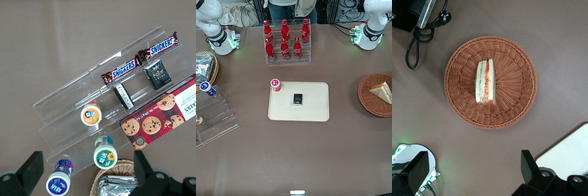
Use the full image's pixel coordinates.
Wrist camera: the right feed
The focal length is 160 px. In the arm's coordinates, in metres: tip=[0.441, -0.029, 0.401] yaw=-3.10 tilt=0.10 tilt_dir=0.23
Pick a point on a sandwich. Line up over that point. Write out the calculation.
Sandwich: pixel (485, 81)
Where the gripper would land: (501, 94)
Gap right in the image ≈ -0.044 m
Gap up in the image ≈ 0.049 m
Image right, in the arm's axes = (cos(yaw), sin(yaw)) = (cos(-3.10), sin(-3.10)) = (-0.999, -0.042)
Image up, in the arm's axes = (-sin(yaw), cos(yaw)) = (0.042, -0.999)
Move = gap right * image right + gap up * image up = -0.044 * (-0.999, -0.042) + 0.049 * (0.042, -0.999) = (0.046, -0.047) m
Goal = tip + move = (0.441, -0.029) + (0.046, -0.047) = (0.487, -0.076) m
Length of the move = sqrt(0.046^2 + (-0.047)^2) = 0.066 m
Already lined up (within 0.02 m)? 0.066 >= 0.02, so no
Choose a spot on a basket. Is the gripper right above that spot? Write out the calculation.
Basket: pixel (516, 102)
Where the gripper would land: (501, 94)
Gap right in the image ≈ 0.051 m
Gap up in the image ≈ -0.028 m
Image right, in the arm's axes = (cos(yaw), sin(yaw)) = (cos(-3.10), sin(-3.10)) = (-0.999, -0.042)
Image up, in the arm's axes = (-sin(yaw), cos(yaw)) = (0.042, -0.999)
Move = gap right * image right + gap up * image up = 0.051 * (-0.999, -0.042) + (-0.028) * (0.042, -0.999) = (-0.052, 0.026) m
Goal = tip + move = (0.441, -0.029) + (-0.052, 0.026) = (0.389, -0.003) m
Length of the move = sqrt((-0.052)^2 + 0.026^2) = 0.058 m
Lined up (within 0.02 m)? 0.058 >= 0.02, so no
